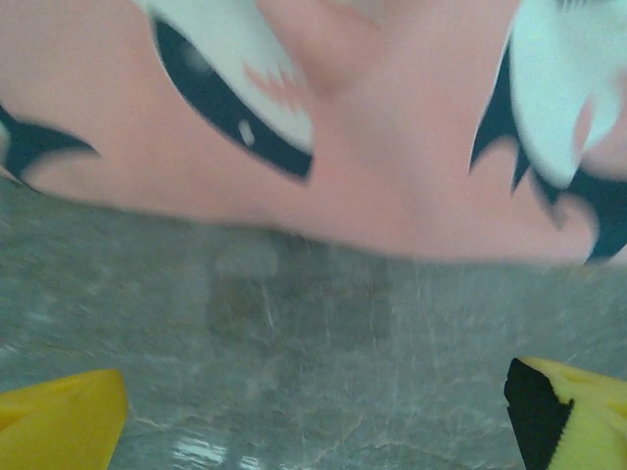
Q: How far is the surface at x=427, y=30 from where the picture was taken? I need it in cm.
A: About 11.5 centimeters
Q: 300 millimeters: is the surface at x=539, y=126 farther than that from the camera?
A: No
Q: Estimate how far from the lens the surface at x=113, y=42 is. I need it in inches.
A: About 5.0 inches
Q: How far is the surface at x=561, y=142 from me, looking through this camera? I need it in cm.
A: About 12.8 centimeters
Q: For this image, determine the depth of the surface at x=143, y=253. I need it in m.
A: About 0.185 meters
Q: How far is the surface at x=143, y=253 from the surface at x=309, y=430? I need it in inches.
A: About 4.6 inches
